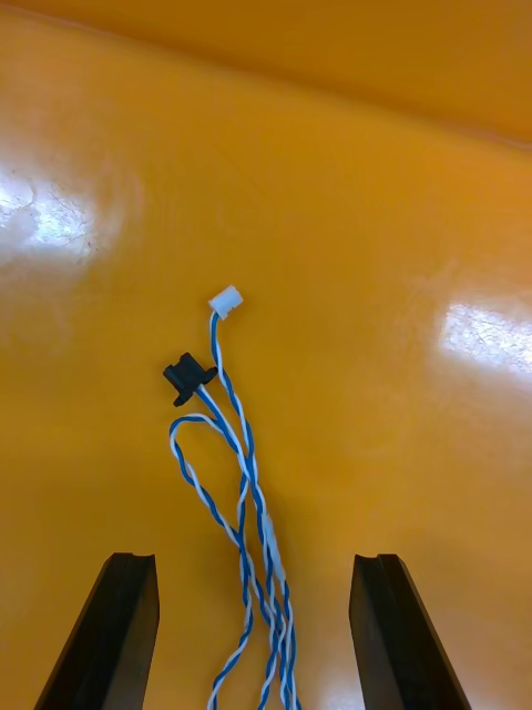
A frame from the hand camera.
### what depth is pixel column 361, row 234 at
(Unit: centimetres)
Looking through the camera, pixel column 361, row 234 is about 12 cm away.

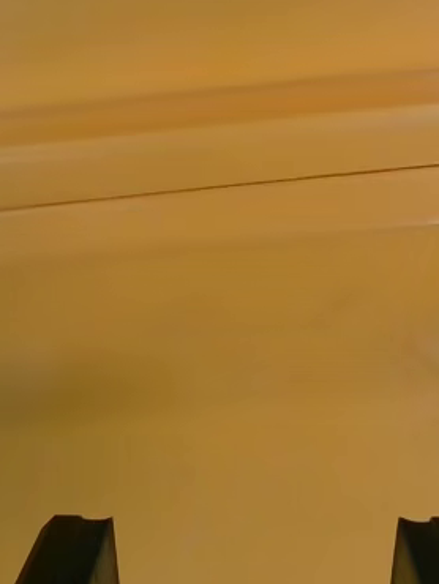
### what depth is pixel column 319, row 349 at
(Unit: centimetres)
Looking through the camera, pixel column 319, row 349 is about 24 cm away.

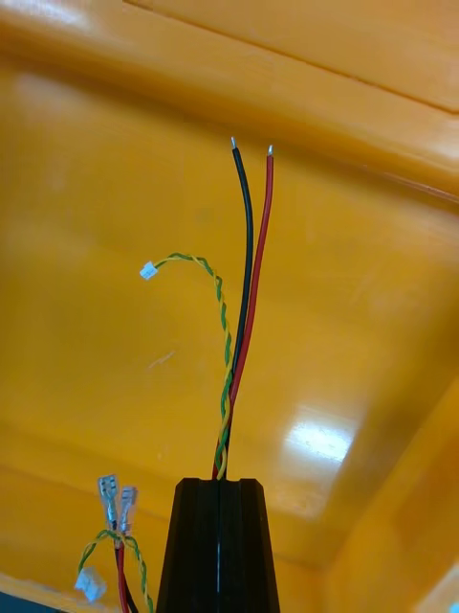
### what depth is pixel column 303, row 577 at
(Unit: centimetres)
Looking through the camera, pixel column 303, row 577 is about 27 cm away.

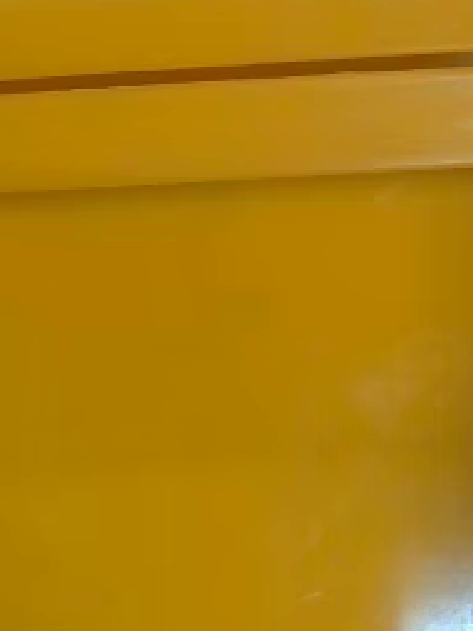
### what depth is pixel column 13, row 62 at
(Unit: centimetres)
Looking through the camera, pixel column 13, row 62 is about 14 cm away.

